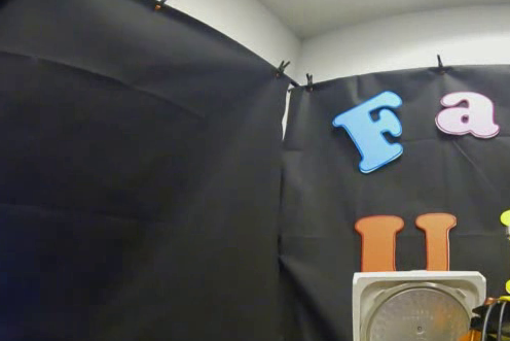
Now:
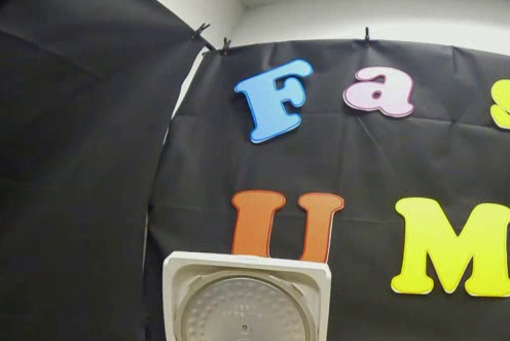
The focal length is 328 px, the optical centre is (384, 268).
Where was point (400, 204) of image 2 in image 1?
[504, 216]
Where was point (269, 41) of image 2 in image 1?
[350, 74]
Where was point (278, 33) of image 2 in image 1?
[347, 63]
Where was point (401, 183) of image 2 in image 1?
[502, 197]
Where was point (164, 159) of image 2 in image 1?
[280, 193]
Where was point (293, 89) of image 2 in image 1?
[388, 120]
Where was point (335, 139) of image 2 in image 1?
[437, 163]
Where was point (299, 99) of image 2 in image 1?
[396, 129]
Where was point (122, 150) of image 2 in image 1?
[242, 188]
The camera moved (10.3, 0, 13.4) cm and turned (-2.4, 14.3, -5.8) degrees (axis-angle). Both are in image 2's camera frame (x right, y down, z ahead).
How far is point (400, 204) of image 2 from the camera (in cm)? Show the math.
Match in image 1: (504, 216)
Lens distortion: too large to triangulate
Depth ~ 85.5 cm
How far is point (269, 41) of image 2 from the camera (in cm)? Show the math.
Match in image 1: (350, 74)
Lens distortion: too large to triangulate
Depth ~ 88.1 cm
